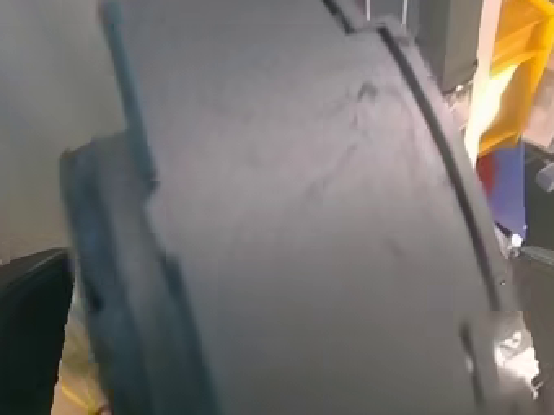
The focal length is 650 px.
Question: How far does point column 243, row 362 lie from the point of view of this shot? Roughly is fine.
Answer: 7 cm

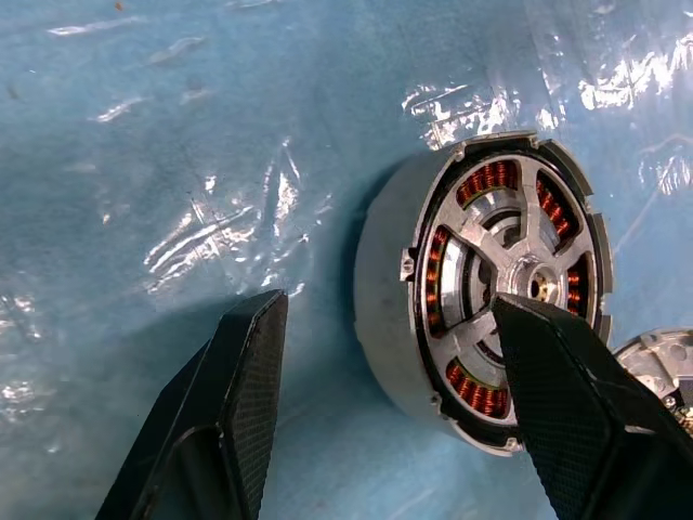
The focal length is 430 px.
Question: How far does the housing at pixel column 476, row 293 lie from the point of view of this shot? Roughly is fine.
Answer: 12 cm

